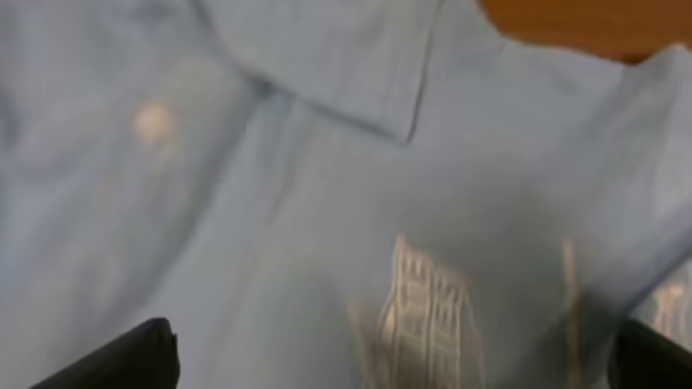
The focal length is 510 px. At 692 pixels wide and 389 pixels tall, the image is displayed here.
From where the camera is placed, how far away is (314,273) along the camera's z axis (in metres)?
0.21

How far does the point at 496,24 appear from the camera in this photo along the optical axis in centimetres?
25.0

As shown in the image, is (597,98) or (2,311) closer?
(2,311)

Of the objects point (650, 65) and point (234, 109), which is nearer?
point (234, 109)

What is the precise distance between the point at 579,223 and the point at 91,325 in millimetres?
213

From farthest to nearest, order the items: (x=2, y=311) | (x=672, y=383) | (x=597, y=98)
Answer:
(x=597, y=98) → (x=2, y=311) → (x=672, y=383)

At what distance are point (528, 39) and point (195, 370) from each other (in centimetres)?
21.5

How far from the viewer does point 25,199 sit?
0.20 m

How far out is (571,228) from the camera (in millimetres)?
240

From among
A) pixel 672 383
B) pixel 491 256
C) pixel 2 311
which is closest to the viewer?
pixel 672 383

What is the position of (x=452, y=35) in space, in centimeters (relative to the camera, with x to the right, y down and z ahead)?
(5.3, -7.9, 24.3)

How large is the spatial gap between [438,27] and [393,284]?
0.410 ft

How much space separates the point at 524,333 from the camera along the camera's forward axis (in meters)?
0.23

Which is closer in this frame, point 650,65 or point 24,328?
point 24,328

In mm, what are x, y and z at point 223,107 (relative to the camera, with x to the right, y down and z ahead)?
(-50, -36, 216)

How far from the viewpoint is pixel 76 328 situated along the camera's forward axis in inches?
7.63

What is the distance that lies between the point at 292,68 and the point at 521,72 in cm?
11.5

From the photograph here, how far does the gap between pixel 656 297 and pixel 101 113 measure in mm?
267

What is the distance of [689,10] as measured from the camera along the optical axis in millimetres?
279

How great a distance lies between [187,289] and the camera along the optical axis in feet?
0.67

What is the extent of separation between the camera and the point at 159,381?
0.310 ft

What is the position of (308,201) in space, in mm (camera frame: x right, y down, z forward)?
(-15, 3, 217)

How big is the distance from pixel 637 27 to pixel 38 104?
296mm
